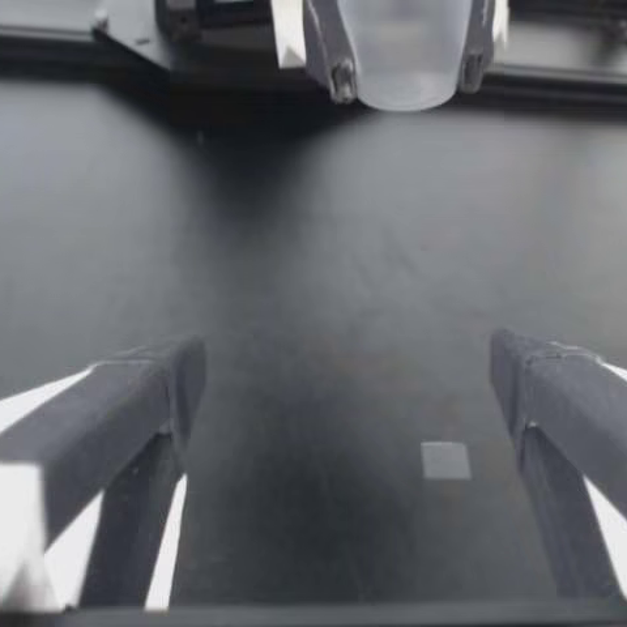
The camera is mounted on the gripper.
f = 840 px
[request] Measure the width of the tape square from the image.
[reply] Approximately 0.019 m
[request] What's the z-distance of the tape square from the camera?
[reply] Approximately 0.332 m
